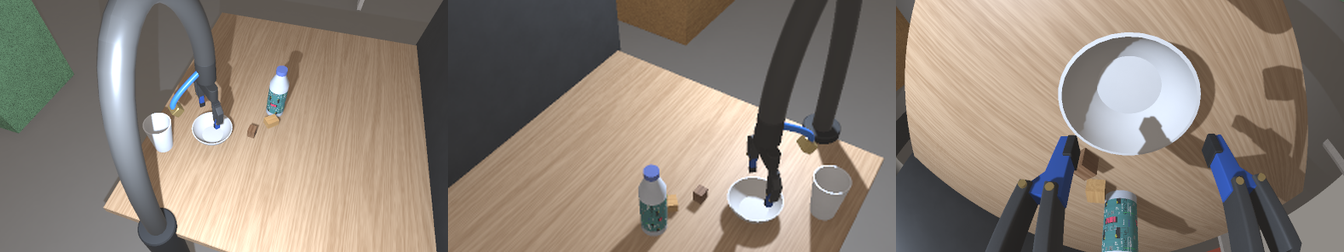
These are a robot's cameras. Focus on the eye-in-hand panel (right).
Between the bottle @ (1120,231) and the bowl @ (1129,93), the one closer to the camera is the bowl.
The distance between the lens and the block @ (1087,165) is 9 inches.
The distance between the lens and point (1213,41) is 6 inches.
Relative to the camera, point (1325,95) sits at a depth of 31 inches.
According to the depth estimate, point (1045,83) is 7 inches from the camera.
